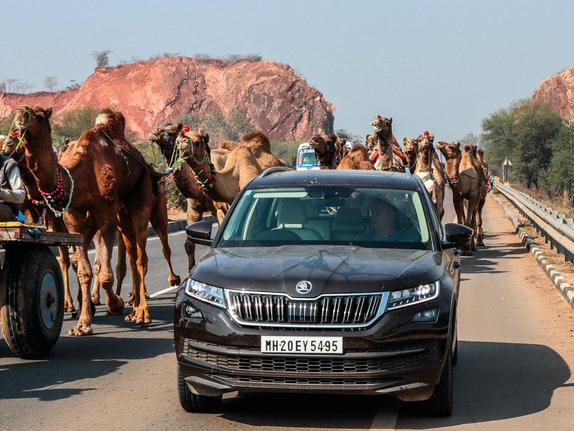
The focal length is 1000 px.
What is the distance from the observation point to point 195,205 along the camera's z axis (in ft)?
53.3

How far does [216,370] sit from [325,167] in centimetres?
1343

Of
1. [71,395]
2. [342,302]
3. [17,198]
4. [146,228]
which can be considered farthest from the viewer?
[146,228]

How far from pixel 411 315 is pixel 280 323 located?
879 millimetres

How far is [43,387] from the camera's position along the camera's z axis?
27.5 ft

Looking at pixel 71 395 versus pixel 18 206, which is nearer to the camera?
pixel 71 395

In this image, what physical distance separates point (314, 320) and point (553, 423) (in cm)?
195

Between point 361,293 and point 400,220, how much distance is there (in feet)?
5.37

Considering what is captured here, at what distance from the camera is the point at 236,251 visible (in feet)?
25.2

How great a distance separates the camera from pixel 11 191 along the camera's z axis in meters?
10.3

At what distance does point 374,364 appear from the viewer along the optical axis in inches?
260

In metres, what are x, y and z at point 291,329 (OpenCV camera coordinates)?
(0.03, 0.75, 6.58)

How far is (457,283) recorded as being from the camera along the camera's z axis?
8550mm

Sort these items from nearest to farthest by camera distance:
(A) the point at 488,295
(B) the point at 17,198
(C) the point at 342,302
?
(C) the point at 342,302 → (B) the point at 17,198 → (A) the point at 488,295

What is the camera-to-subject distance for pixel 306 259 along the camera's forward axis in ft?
23.7

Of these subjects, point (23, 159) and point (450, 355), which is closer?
point (450, 355)

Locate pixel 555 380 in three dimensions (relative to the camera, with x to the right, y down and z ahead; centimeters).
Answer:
(229, 141, 871)

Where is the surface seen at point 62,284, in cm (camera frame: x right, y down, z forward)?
(-229, 70, 1008)

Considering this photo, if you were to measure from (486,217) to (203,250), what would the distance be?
22709mm

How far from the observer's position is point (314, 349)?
6541mm

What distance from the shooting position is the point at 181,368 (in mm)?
7024

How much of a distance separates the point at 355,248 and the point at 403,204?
2.91 feet

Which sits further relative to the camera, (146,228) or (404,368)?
(146,228)
